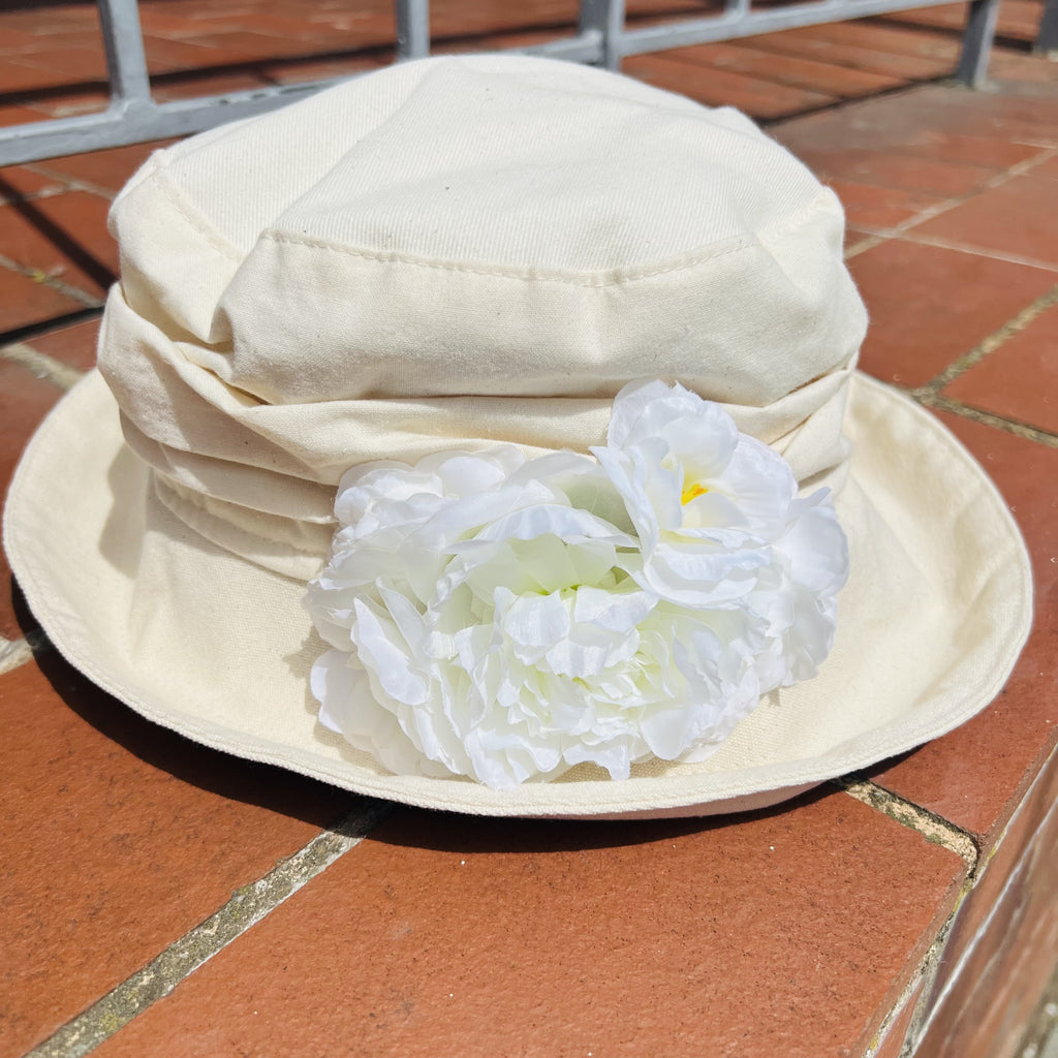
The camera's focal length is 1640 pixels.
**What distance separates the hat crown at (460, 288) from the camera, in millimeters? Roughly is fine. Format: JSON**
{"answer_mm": 374}

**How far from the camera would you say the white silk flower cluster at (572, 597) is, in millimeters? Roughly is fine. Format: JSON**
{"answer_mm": 367}

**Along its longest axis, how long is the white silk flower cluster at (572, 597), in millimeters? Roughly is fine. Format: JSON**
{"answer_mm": 123}

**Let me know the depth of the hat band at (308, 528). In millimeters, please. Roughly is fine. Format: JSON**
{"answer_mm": 409}

